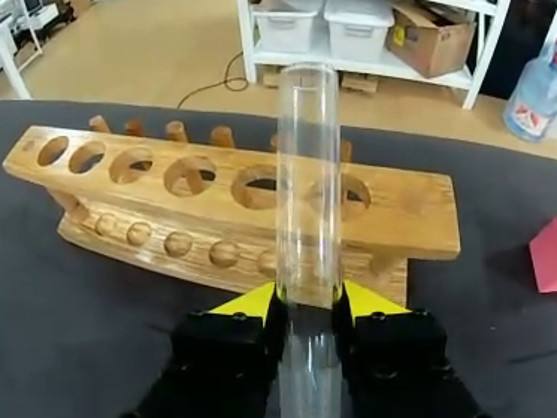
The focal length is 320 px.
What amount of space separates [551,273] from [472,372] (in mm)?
84

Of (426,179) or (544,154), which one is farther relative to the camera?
(544,154)

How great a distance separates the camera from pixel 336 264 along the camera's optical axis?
0.328 feet

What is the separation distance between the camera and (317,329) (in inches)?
3.77

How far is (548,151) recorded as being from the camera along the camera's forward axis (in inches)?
44.80

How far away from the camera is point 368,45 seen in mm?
1221

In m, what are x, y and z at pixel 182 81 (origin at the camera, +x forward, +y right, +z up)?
(1.628, -0.559, 0.700)

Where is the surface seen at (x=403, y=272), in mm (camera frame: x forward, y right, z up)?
(164, 68, -37)

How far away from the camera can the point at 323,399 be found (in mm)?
88

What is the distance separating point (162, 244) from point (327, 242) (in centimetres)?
12.3

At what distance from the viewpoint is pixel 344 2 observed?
47.85 inches

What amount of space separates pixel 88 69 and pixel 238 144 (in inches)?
90.99

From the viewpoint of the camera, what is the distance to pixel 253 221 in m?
0.109

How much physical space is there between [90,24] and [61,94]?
4.233 ft

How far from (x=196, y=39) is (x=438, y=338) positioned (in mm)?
2259

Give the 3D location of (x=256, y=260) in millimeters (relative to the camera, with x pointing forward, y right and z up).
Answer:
(176, -13, -29)

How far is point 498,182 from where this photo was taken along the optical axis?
0.690 ft

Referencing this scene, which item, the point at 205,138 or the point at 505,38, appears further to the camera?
the point at 505,38

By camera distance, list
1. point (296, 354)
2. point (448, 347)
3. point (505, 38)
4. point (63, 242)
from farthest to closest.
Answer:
1. point (505, 38)
2. point (63, 242)
3. point (448, 347)
4. point (296, 354)

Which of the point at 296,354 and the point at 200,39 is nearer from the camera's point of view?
the point at 296,354

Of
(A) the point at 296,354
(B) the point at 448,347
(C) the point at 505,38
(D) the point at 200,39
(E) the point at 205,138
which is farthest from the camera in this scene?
(D) the point at 200,39

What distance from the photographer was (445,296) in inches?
6.65

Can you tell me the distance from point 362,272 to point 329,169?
0.262ft
